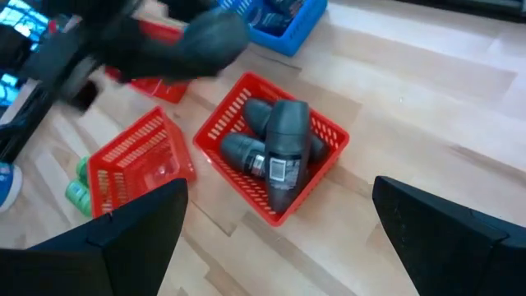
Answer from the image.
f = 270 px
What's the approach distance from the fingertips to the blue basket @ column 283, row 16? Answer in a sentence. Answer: Counting only the direction the gripper points, the blue basket @ column 283, row 16 is ahead of the jaw tips by 30.8 centimeters.
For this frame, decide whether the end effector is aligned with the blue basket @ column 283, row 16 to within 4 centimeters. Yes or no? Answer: no
